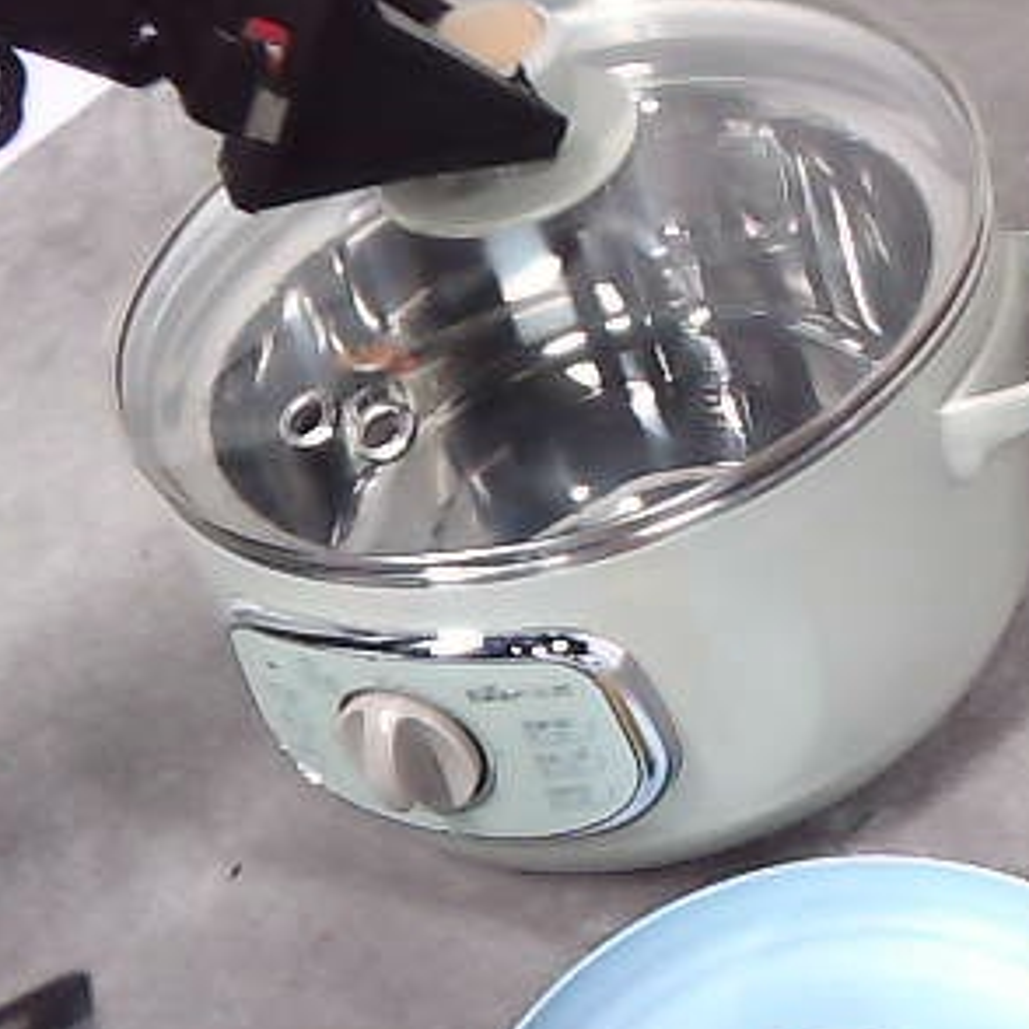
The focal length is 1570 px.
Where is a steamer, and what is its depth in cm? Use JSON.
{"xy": [775, 684], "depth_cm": 39.0}
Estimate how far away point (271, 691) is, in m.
0.41
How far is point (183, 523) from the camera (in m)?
0.40
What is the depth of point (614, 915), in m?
0.45
